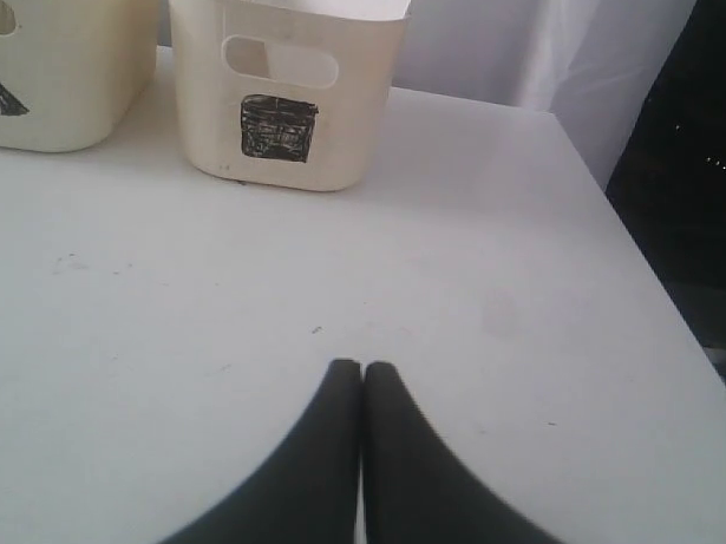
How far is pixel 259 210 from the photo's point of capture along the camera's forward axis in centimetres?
45.4

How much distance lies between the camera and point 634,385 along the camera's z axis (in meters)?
0.389

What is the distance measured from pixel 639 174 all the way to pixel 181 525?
0.932 meters

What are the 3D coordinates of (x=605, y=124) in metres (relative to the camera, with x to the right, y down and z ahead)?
(0.347, -0.212, 0.832)

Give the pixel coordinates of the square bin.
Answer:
(288, 98)

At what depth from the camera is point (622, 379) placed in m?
0.390

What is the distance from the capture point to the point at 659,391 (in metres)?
0.389

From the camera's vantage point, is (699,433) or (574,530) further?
(699,433)

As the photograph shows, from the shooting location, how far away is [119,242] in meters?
0.396

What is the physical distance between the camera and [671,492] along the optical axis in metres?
0.328

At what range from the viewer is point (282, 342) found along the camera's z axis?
35.1 centimetres

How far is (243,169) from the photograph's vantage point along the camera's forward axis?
464mm

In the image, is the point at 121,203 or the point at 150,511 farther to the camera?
the point at 121,203

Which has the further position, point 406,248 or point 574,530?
point 406,248

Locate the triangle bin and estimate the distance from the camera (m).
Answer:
(56, 67), 0.409 m

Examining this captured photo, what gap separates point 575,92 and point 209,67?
1.866 feet

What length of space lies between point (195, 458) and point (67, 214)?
223 millimetres

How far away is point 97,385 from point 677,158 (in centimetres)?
95.0

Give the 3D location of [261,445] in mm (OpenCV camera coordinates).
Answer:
(-51, 87, 296)
